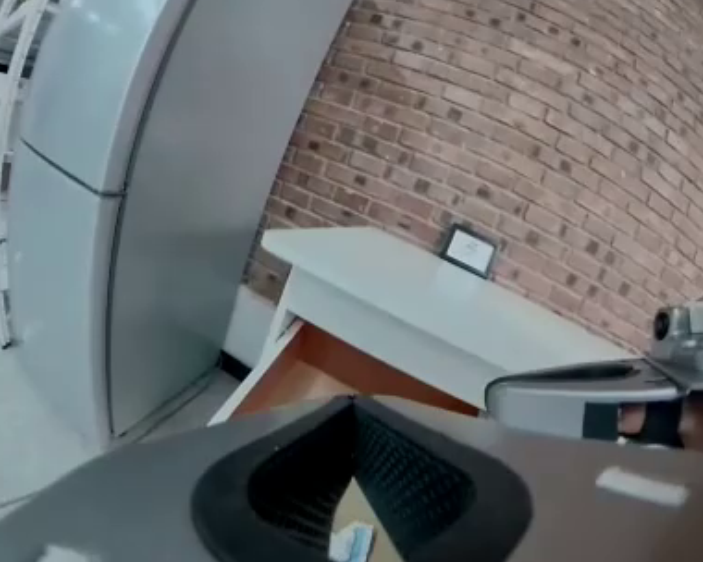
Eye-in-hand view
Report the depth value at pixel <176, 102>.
14.6 inches

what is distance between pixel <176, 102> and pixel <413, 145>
24.8 inches

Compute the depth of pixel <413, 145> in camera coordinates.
29.9 inches

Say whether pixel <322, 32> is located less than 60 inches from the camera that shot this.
yes

